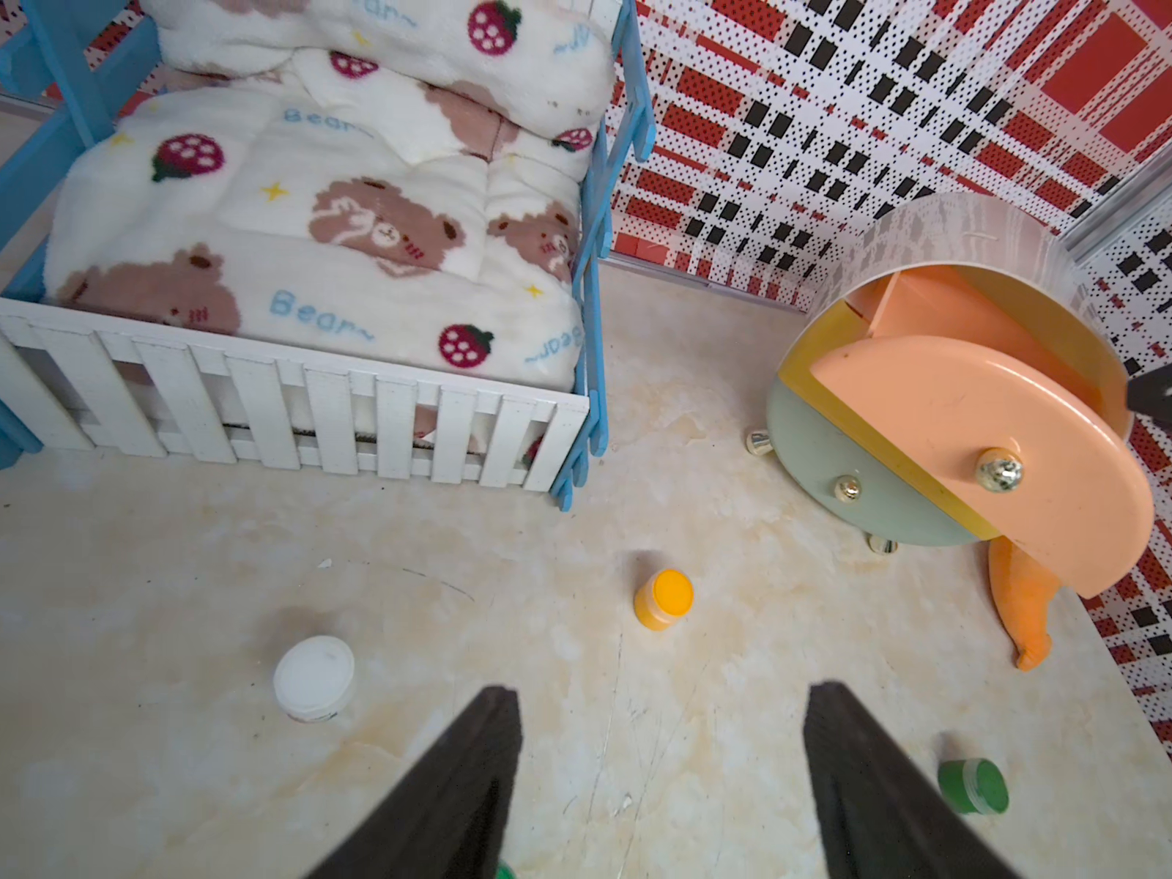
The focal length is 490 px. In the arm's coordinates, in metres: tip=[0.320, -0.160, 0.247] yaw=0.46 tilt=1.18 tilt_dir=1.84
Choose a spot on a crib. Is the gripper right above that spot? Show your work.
Crib: pixel (170, 346)
Going straight down, the gripper lands at: (472, 804)
Offset right in the picture ~ -0.179 m
Offset up in the picture ~ 0.147 m
Picture right, in the arm's axes = (cos(yaw), sin(yaw)) = (cos(0.46), sin(0.46)) = (0.896, 0.444)
Picture up, in the arm's axes = (-sin(yaw), cos(yaw)) = (-0.444, 0.896)
Move = offset right * picture right + offset up * picture up = -0.179 * (0.896, 0.444) + 0.147 * (-0.444, 0.896) = (-0.226, 0.052) m
New position = tip + move = (0.320, -0.160) + (-0.226, 0.052) = (0.094, -0.108) m
Distance to move = sqrt((-0.226)**2 + 0.052**2) = 0.232 m
Lined up (within 0.02 m)? 0.232 >= 0.02, so no
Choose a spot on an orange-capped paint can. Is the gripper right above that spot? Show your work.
Orange-capped paint can: pixel (663, 599)
Going straight down, the gripper lands at: (472, 804)
Offset right in the picture ~ 0.096 m
Offset up in the picture ~ 0.106 m
Picture right, in the arm's axes = (cos(yaw), sin(yaw)) = (cos(0.46), sin(0.46)) = (0.896, 0.444)
Picture up, in the arm's axes = (-sin(yaw), cos(yaw)) = (-0.444, 0.896)
Move = offset right * picture right + offset up * picture up = 0.096 * (0.896, 0.444) + 0.106 * (-0.444, 0.896) = (0.039, 0.138) m
New position = tip + move = (0.320, -0.160) + (0.039, 0.138) = (0.359, -0.022) m
Distance to move = sqrt(0.039**2 + 0.138**2) = 0.143 m
Lined up (within 0.02 m)? 0.143 >= 0.02, so no
